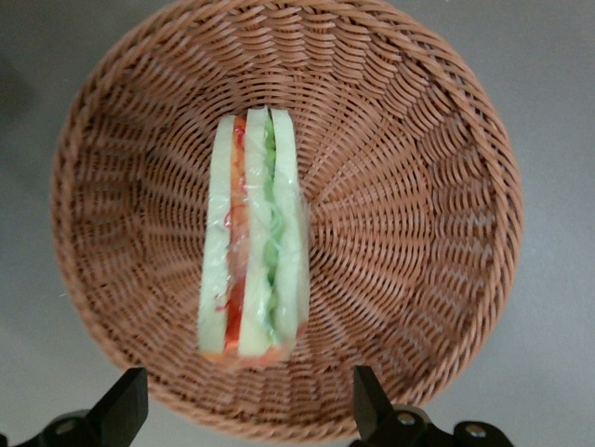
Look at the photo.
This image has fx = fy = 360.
> I'd like the distance from the camera to the basket seen at (438,187).
approx. 24.4 centimeters
> Hey, which is nearer the camera, the surface at (197,413) or the surface at (210,206)?
the surface at (210,206)
> Could you tell me how far apart the sandwich seen at (253,242) and the basket seen at (438,187) really are?
approx. 13.9 centimeters
> Give me the range from the camera to the sandwich seen at (253,242).
approx. 17.7 centimeters
> Given 40 centimeters, is the surface at (255,391) nearer the camera than that? (yes/no)
yes
